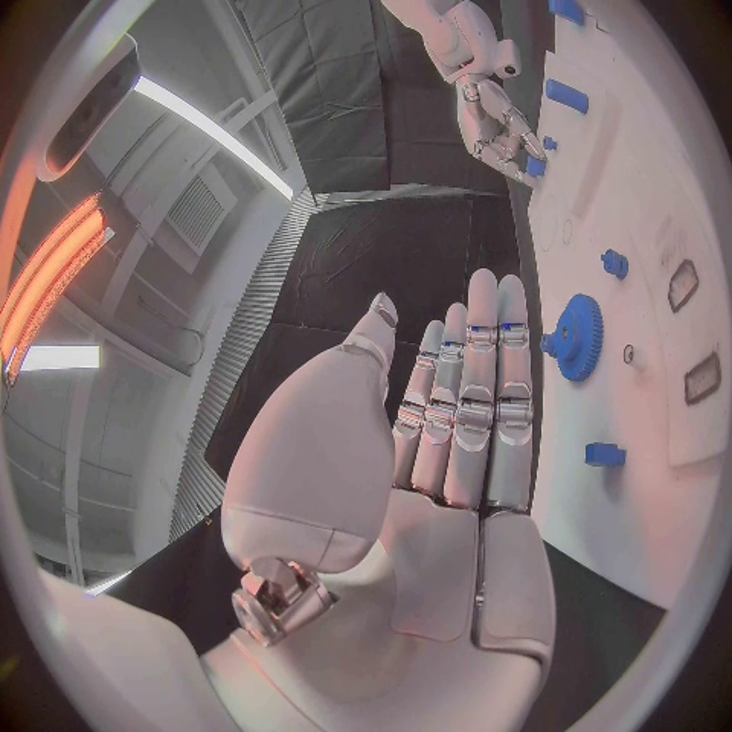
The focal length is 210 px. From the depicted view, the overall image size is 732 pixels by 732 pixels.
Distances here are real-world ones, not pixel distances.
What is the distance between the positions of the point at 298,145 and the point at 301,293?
0.830 meters

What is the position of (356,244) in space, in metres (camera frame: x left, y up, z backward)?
(0.072, 0.534, -1.056)

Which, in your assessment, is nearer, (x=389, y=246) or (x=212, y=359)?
(x=389, y=246)

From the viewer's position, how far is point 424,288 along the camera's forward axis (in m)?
0.811

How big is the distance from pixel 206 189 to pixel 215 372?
5.036 feet

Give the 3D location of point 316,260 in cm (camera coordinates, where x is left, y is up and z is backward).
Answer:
(31.4, 51.1, -115.2)

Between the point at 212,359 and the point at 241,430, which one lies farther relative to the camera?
the point at 212,359

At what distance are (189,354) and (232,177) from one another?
157.7cm

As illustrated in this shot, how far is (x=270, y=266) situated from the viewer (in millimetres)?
1470

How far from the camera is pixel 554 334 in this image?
0.154 metres

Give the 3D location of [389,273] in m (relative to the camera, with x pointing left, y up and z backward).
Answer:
(-0.092, 0.341, -0.907)

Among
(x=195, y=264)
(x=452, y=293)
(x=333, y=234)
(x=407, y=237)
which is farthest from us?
(x=195, y=264)

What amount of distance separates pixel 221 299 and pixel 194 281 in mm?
490

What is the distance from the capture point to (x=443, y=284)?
78.5 cm

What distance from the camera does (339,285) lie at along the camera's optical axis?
3.299ft

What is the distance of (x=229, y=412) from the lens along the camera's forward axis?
1.004 metres

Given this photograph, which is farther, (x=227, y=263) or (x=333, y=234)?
(x=227, y=263)

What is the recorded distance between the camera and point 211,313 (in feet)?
5.036

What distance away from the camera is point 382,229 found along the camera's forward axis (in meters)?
1.020

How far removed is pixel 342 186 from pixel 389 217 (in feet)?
1.427

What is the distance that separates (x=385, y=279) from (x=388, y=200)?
1.707 feet

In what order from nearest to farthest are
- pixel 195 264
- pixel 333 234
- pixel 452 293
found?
1. pixel 452 293
2. pixel 333 234
3. pixel 195 264

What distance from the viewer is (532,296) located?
24.1 cm
